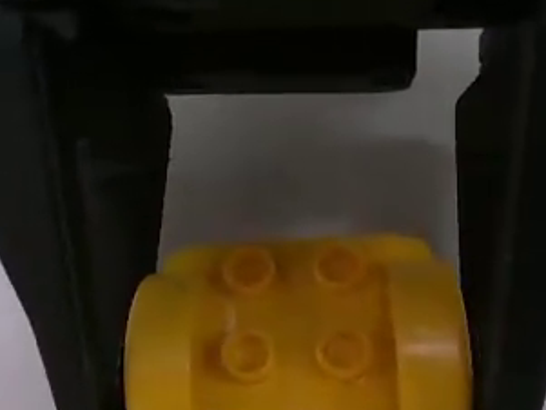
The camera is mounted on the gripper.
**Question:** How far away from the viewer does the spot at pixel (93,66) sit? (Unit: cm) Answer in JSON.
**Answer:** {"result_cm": 10.4}

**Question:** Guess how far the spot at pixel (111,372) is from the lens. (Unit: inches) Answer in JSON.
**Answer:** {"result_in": 4.4}

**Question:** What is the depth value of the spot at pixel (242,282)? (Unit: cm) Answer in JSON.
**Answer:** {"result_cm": 11.7}

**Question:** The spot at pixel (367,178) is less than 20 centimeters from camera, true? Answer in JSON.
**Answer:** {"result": true}

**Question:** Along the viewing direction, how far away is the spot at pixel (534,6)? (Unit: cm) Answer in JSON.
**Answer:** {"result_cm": 8.4}

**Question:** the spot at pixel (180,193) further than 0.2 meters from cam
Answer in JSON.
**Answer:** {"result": false}

